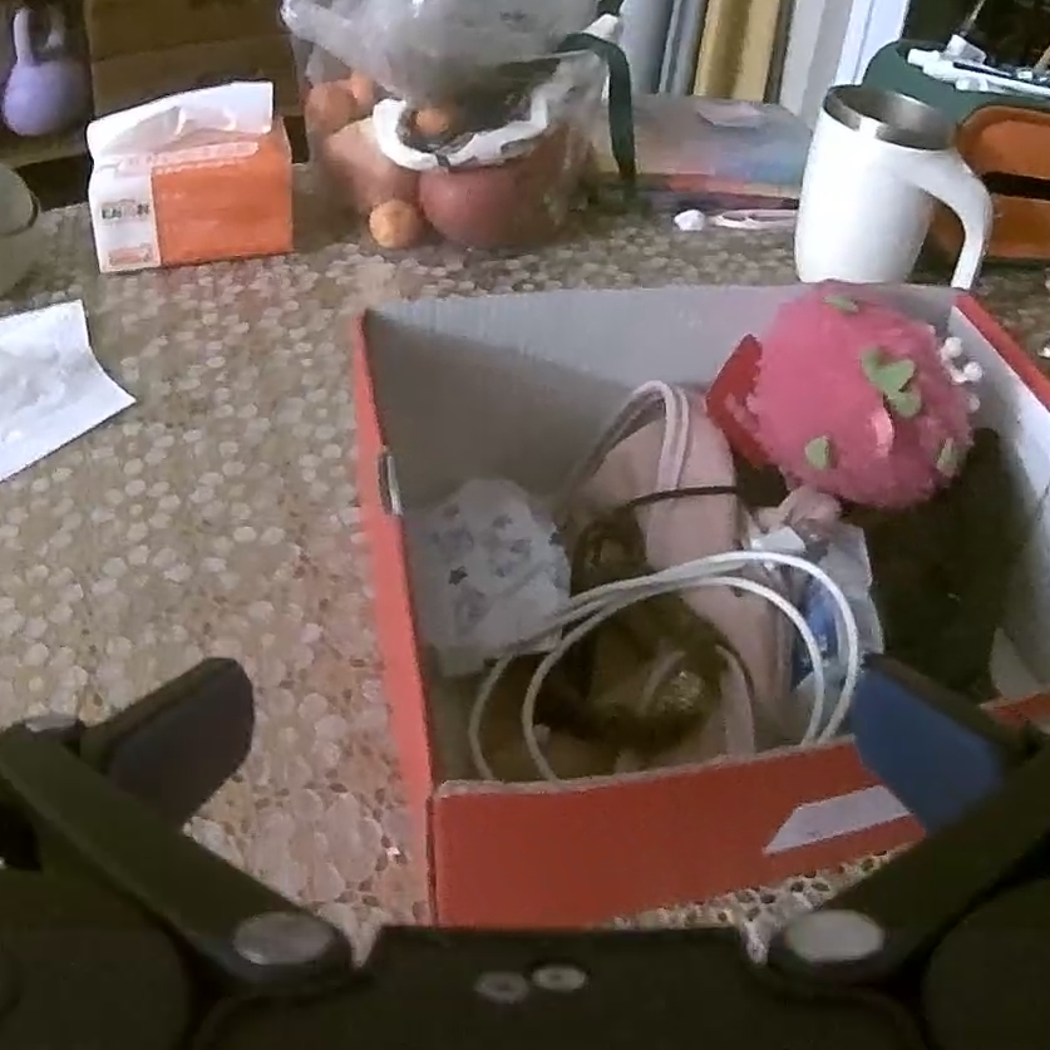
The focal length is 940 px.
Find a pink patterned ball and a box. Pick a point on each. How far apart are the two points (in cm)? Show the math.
Pink patterned ball: at (857, 407), depth ≈ 32.1 cm
Box: at (473, 384), depth ≈ 36.9 cm
Offset in the image plane ≈ 14.1 cm
Depth offset = 36.9 - 32.1 = 4.8 cm
Distance = √(offset in the image plane² + depth offset²) = √(14.1² + 4.8²) = 14.9 cm
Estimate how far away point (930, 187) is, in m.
0.519
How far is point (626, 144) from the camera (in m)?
0.530
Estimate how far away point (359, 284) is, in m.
0.549
